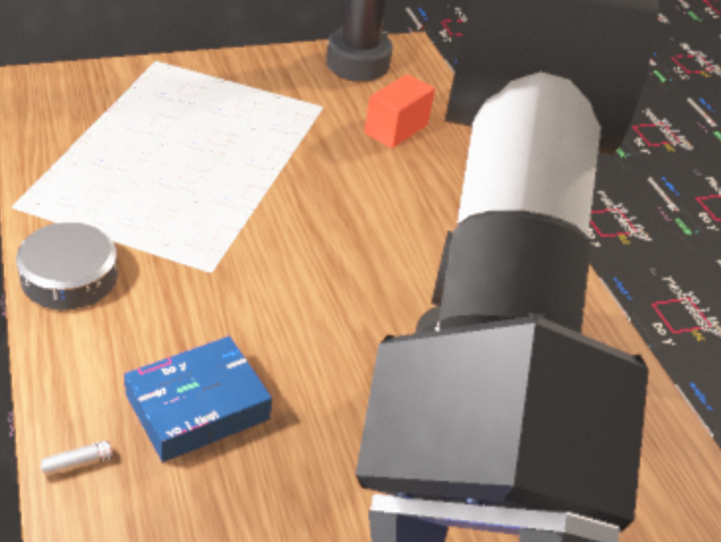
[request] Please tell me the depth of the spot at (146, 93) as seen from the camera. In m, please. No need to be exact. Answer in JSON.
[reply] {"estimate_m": 1.03}
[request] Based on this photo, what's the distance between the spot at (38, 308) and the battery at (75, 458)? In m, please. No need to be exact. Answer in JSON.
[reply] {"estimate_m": 0.17}
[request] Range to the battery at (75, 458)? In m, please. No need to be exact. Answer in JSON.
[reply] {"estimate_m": 0.66}
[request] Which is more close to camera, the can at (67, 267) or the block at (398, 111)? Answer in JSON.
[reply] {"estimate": "can"}
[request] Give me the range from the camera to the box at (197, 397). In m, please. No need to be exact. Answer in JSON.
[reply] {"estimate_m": 0.70}
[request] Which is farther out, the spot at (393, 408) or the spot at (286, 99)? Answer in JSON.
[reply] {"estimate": "spot at (286, 99)"}
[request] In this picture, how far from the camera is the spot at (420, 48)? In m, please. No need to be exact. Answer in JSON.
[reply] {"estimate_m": 1.17}
